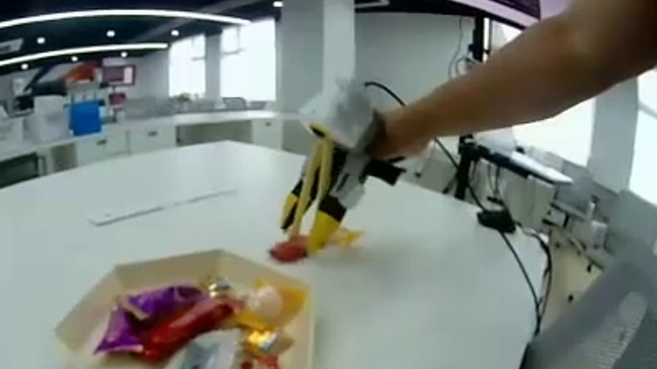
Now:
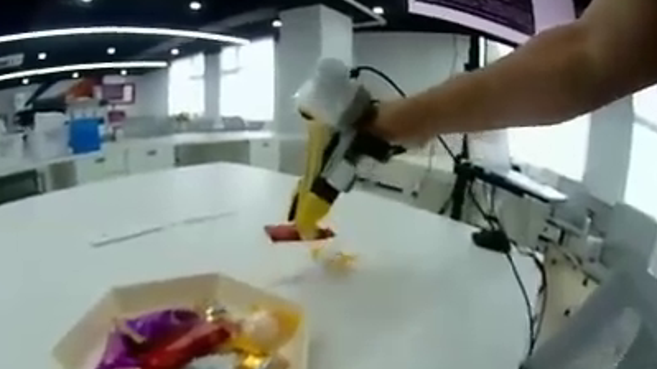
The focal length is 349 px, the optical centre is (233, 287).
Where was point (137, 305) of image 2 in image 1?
[140, 282]
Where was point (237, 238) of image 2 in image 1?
[240, 215]
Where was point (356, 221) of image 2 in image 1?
hidden
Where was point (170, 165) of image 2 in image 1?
[172, 145]
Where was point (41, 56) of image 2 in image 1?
[40, 41]
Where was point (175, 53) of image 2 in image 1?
[175, 34]
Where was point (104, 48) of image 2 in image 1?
[104, 31]
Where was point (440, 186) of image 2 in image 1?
[444, 167]
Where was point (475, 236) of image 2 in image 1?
[479, 216]
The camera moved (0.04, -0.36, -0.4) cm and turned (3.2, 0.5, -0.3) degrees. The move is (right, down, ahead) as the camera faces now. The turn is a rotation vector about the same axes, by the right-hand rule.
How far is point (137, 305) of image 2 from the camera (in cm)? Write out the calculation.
In image 1: (140, 282)
Lens distortion: small
With the camera's turn undone = (140, 282) rotated by (-3.2, -0.5, 0.3) degrees = (137, 301)
Shift in y = 301 - 305 = -4 px, too small to triangulate
Estimated depth ≈ 34.9 cm
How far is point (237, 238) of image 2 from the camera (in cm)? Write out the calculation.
In image 1: (240, 215)
Lens distortion: small
With the camera's turn undone = (240, 215) rotated by (-3.2, -0.5, 0.3) degrees = (237, 235)
Shift in y = 235 - 238 = -3 px, too small to triangulate
Estimated depth ≈ 57.4 cm
